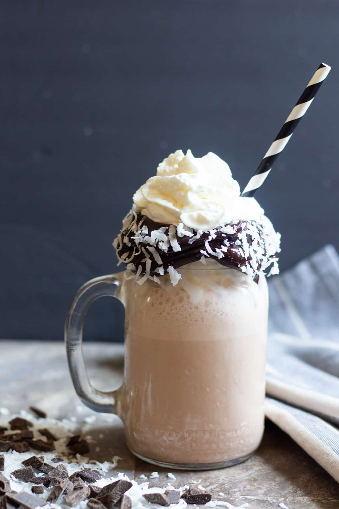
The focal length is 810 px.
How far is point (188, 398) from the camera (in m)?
0.459
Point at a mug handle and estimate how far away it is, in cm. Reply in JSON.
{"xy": [76, 342], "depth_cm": 49.7}
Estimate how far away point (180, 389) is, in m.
0.458
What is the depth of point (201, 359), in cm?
45.6
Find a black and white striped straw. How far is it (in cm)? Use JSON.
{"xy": [287, 130], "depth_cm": 47.1}
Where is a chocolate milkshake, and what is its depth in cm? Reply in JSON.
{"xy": [195, 316], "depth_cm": 45.2}
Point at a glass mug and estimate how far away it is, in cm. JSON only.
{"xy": [184, 364], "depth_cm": 45.6}
